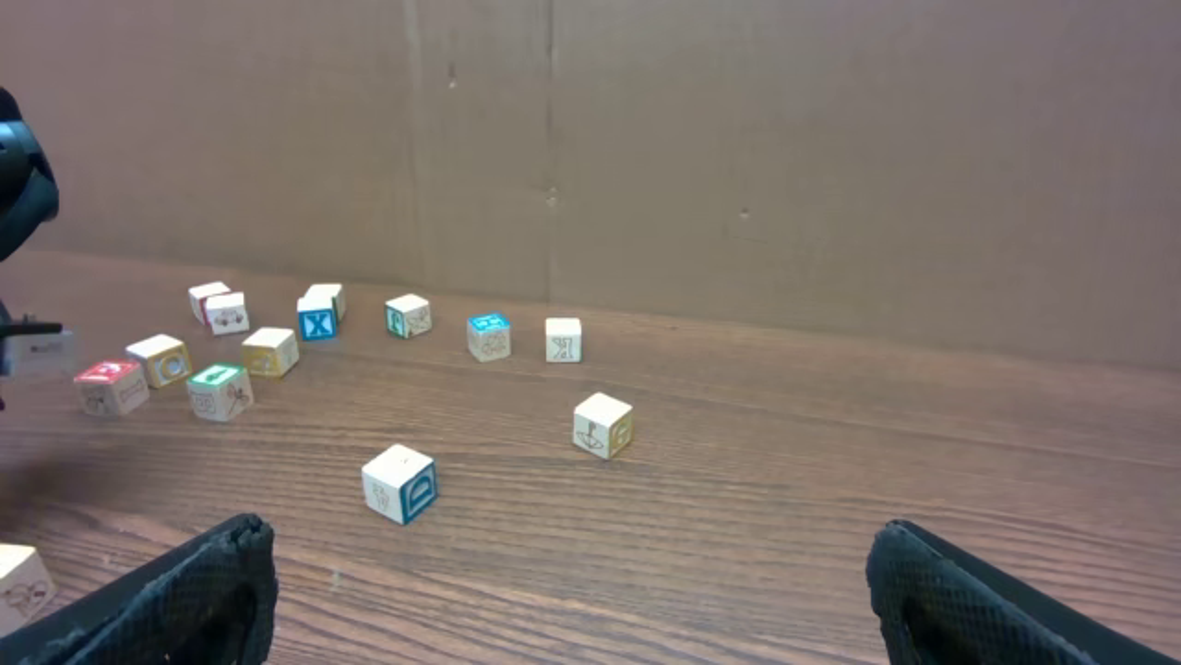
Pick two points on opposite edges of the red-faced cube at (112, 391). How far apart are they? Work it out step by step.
True size: about 4.1 cm
Edge pixels: (103, 361), (119, 414)
Size in pixels = sqrt((119 - 103)^2 + (414 - 361)^2) = 55 px
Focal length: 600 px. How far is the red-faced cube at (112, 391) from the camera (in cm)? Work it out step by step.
Distance = focal length * true size / size in pixels = 600 * 4.1 / 55 = 44.7 cm
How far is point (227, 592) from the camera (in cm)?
8.3
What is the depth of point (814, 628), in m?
0.292
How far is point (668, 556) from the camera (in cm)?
33.1
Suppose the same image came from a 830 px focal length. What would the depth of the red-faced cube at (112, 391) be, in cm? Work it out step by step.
Distance = focal length * true size / size in pixels = 830 * 4.1 / 55 = 61.9 cm
